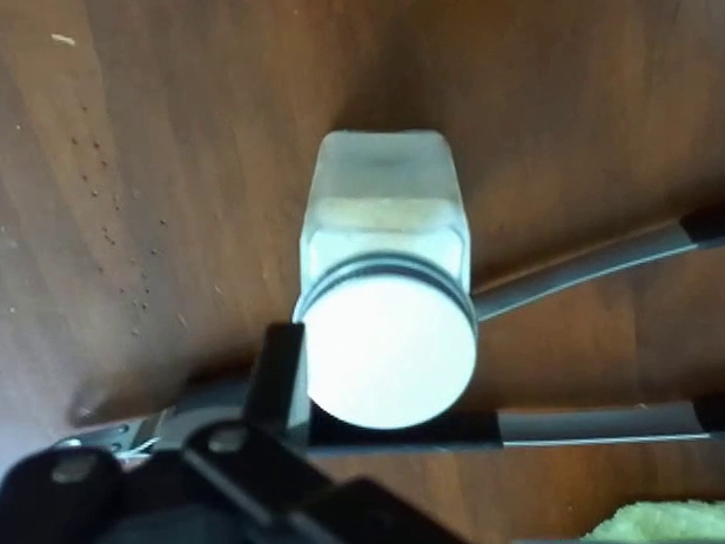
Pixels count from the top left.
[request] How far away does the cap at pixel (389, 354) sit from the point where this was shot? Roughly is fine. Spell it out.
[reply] one hundred ninety-eight millimetres
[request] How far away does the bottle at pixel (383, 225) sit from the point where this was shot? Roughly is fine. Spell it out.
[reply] two hundred twelve millimetres
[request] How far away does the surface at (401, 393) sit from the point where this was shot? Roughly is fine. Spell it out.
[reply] two hundred two millimetres
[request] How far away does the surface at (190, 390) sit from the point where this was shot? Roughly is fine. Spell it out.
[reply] three hundred thirty-one millimetres
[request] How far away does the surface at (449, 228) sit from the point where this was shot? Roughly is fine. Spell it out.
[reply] two hundred thirteen millimetres
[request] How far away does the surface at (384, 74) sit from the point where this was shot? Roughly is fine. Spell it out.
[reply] two hundred seventy-four millimetres
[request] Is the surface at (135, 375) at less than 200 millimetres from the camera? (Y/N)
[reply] N
